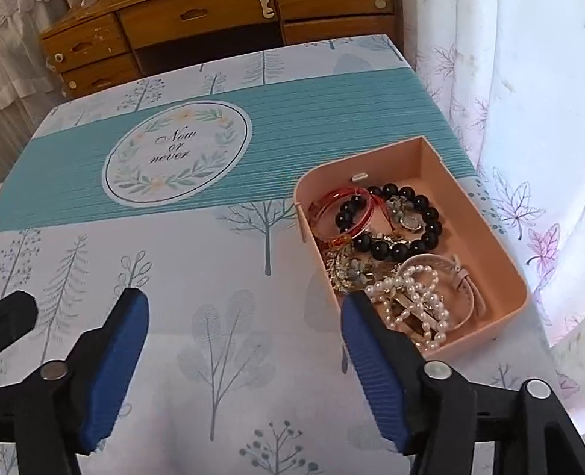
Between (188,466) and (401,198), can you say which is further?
(401,198)

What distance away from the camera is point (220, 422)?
0.778 ft

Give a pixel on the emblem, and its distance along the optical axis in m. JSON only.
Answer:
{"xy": [178, 155], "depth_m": 0.431}

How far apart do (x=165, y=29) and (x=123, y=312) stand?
113.2 cm

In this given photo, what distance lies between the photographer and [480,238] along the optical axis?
0.855 ft

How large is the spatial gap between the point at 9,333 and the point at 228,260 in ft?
0.71

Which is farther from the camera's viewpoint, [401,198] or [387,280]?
[401,198]

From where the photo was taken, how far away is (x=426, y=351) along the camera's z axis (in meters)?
0.23

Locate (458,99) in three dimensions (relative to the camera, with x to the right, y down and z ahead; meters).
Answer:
(0.309, -0.241, 0.591)

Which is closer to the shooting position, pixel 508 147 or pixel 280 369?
pixel 280 369

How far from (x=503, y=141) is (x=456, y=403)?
0.46 m

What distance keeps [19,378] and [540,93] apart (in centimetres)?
61.7

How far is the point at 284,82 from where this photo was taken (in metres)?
0.50

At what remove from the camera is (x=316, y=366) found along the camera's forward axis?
25.5 cm

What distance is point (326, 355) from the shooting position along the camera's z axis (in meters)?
0.26

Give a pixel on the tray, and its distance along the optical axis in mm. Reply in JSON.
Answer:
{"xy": [493, 245], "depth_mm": 245}

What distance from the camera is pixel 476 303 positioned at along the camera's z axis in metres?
0.25

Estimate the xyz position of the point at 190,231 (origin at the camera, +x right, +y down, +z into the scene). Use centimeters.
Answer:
(-9.9, -0.5, 35.0)

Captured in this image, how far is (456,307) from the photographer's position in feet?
0.85

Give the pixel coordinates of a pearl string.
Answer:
[416, 296]

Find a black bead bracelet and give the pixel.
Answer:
[400,224]
